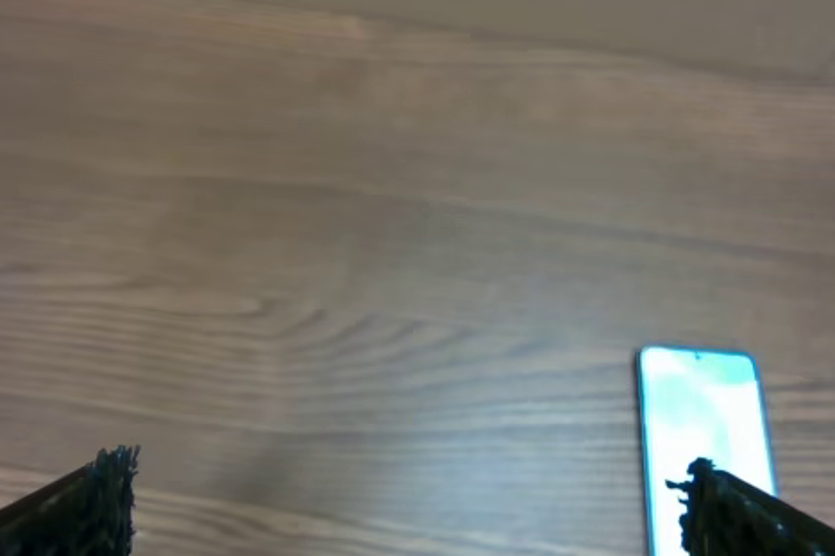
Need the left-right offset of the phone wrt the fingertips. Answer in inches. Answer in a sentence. I need to move sideways to line up with the phone, and the move is 7.0 inches to the right.
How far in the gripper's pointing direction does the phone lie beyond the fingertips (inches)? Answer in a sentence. Ignoring sideways offset, the phone is ahead of the fingertips along the approach axis by 8.8 inches.
